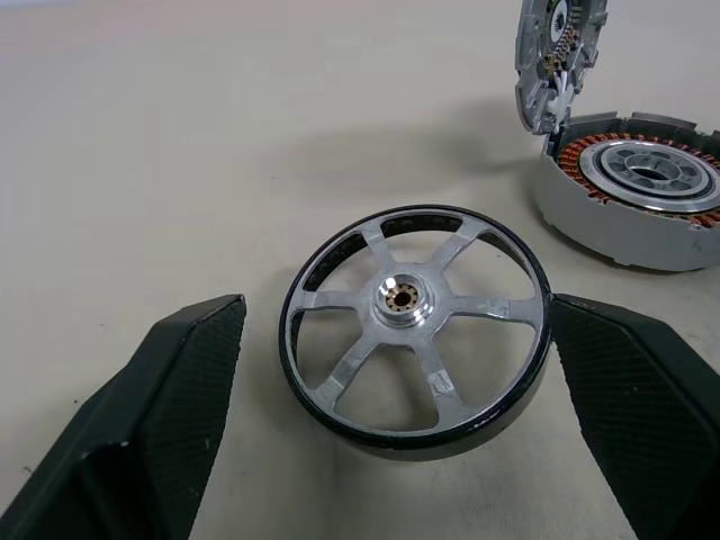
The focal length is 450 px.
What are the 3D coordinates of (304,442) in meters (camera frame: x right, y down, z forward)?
(-0.016, 0.049, 0.127)

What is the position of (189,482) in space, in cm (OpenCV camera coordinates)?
(-2.7, 3.3, 6.9)

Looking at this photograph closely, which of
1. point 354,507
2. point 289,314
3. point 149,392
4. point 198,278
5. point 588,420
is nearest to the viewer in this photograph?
point 149,392

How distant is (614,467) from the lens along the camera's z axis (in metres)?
0.077

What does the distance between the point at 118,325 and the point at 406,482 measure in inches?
4.55

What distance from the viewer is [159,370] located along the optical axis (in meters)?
0.065

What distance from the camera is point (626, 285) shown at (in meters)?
0.172

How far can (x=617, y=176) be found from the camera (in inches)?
7.36

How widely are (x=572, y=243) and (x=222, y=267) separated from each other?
148 millimetres

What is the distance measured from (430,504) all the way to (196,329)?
0.080 metres

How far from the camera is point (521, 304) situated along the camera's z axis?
13.0cm

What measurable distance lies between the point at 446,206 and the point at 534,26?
0.077 meters

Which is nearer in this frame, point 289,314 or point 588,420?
point 588,420

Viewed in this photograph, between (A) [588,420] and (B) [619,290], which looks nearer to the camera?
(A) [588,420]

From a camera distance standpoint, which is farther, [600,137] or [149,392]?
[600,137]

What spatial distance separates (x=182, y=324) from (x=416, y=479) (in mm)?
79

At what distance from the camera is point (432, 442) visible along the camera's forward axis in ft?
0.361

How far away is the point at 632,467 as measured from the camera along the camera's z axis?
0.072m

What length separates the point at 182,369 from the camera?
6.8 cm

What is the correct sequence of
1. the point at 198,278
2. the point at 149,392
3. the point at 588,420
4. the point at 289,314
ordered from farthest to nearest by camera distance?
1. the point at 198,278
2. the point at 289,314
3. the point at 588,420
4. the point at 149,392

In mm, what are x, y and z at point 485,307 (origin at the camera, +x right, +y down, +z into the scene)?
(38, 11, 133)

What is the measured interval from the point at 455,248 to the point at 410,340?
3.5cm

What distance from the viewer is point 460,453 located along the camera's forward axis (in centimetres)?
11.8
